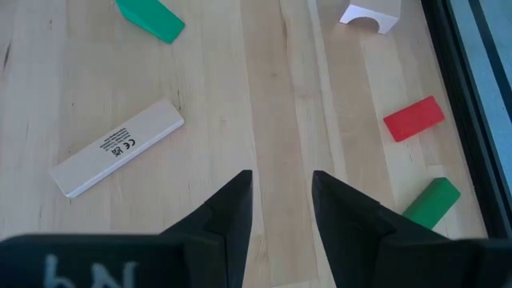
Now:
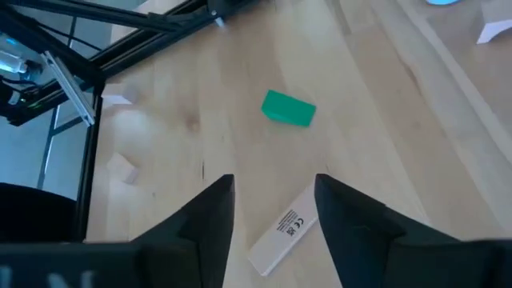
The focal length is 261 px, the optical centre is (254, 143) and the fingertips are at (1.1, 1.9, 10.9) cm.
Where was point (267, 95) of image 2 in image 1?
out of view
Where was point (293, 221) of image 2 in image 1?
[122, 140]
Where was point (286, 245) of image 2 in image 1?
[107, 166]
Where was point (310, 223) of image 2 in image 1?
[143, 145]
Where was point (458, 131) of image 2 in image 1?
[302, 91]
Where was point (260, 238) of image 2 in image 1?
[75, 154]
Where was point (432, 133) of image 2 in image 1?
[283, 87]
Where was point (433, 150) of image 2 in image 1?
[279, 102]
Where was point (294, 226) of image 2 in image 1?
[122, 147]
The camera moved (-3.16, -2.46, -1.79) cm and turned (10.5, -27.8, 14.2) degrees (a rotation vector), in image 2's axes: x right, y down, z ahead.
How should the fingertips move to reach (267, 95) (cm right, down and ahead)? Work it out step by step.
Same point in image 1: out of view, so can't triangulate
Estimated depth: about 34.1 cm
Right of the camera = (x - centre x) * depth / focal length = (267 - 254) * 34.1 / 261 = 1.7 cm
Down from the camera = (y - centre y) * depth / focal length = (95 - 143) * 34.1 / 261 = -6.3 cm
Offset = (right, down, depth) - fingertips = (1.7, -6.3, 34.1) - (1.1, 1.9, 10.9) = (0.6, -8.2, 23.2) cm
Would closing now pinch that exact spot? no
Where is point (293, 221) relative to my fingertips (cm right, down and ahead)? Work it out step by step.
Same point in image 1: (122, 140)
Lens distortion: small
Without the rotation = (122, 140) rotated by (-10.5, 27.8, -14.2) degrees = (265, 201)
Shift in x = 265 - 293 = -28 px
Pixels from centre = 265 - 254 = 11 px
Depth = (focal length * move right - pixels from centre * move ahead) / shift = (261 * (-3.16) - 11 * (-1.79)) / (-28) = (-824.76 - (-19.69)) / (-28) = -805.07 / (-28) = 28.8 cm
Right of the camera = (x - centre x) * depth / focal length = (293 - 254) * 28.8 / 261 = 4.3 cm
Down from the camera = (y - centre y) * depth / focal length = (221 - 143) * 28.8 / 261 = 8.6 cm
Offset = (right, down, depth) - fingertips = (4.3, 8.6, 28.8) - (1.1, 1.9, 10.9) = (3.2, 6.7, 17.9) cm
Would closing now pinch that exact spot? no
